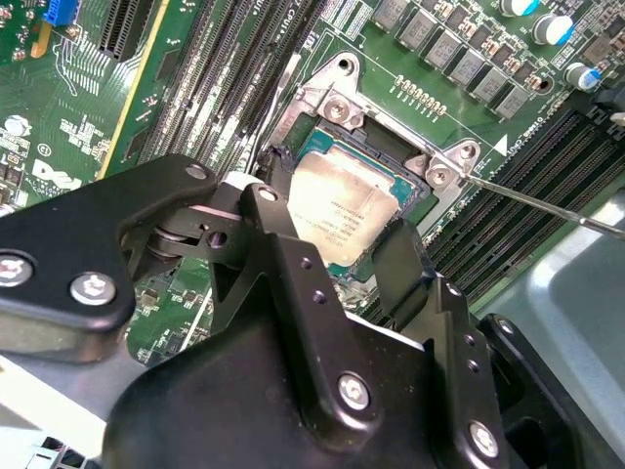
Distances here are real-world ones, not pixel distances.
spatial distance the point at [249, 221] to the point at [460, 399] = 6.5cm
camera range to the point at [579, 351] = 14.2cm
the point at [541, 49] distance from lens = 12.7cm
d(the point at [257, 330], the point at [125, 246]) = 3.3cm
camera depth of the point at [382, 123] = 13.8cm
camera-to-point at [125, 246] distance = 7.9cm
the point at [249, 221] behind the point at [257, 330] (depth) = 3.2cm
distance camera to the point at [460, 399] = 7.4cm
